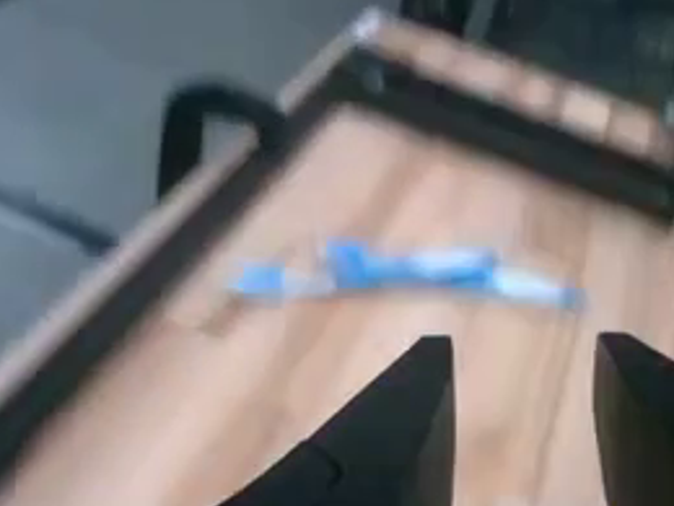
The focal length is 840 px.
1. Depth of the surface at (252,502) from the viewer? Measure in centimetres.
Roughly 6.6 cm
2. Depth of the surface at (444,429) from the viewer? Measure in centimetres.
Roughly 8.6 cm
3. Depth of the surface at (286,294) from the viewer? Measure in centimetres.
Roughly 54.3 cm
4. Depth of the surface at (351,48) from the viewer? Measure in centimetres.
Roughly 77.6 cm
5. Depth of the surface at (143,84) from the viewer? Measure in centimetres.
Roughly 229.1 cm
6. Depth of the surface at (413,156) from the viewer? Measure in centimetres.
Roughly 68.7 cm
